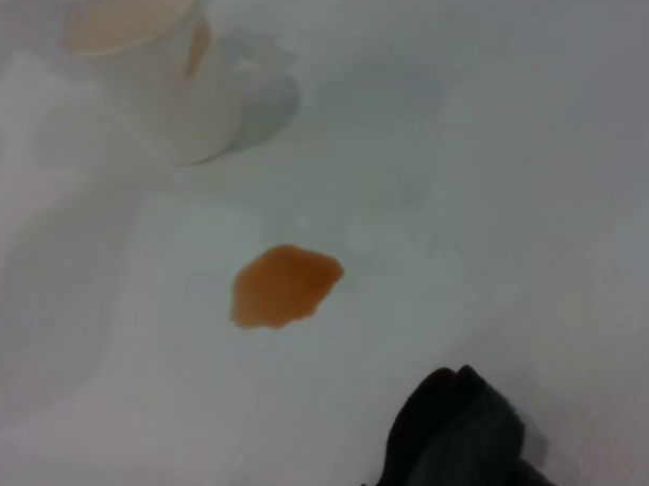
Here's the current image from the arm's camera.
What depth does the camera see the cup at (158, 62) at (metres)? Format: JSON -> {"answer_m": 0.297}
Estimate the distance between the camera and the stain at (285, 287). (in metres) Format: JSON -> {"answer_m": 0.280}
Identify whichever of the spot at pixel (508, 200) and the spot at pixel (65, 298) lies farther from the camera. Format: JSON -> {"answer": "spot at pixel (65, 298)"}
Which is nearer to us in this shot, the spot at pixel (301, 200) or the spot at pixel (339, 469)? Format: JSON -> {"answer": "spot at pixel (339, 469)"}
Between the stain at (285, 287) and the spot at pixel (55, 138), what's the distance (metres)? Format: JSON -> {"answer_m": 0.210}
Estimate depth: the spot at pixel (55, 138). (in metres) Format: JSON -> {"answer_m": 0.403}
